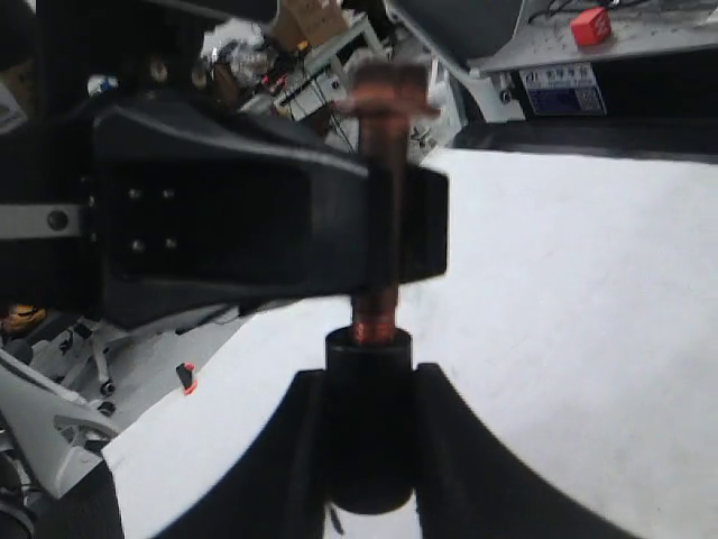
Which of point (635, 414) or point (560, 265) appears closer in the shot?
point (635, 414)

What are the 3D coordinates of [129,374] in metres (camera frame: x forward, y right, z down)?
(2.729, -1.148, 0.632)

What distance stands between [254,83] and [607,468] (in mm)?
2150

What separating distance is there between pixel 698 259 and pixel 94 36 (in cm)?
42.8

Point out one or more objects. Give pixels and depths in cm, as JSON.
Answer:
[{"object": "black sleeve", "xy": [369, 450], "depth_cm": 10.3}]

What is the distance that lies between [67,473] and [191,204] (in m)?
1.153

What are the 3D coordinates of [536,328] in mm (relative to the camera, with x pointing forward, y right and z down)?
(454, 143, 68)

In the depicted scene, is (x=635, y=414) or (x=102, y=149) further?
(x=635, y=414)

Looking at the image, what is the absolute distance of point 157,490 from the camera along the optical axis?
555 millimetres

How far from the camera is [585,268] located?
0.477m

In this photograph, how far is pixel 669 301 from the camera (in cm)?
40.9

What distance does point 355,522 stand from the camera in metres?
0.403

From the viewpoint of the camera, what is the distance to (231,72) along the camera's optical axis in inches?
88.70

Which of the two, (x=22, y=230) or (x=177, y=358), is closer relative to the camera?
(x=22, y=230)

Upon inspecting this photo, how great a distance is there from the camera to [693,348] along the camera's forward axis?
372 mm

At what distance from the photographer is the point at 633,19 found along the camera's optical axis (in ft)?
2.051

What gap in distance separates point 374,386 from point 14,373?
115.7cm

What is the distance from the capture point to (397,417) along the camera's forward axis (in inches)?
4.10
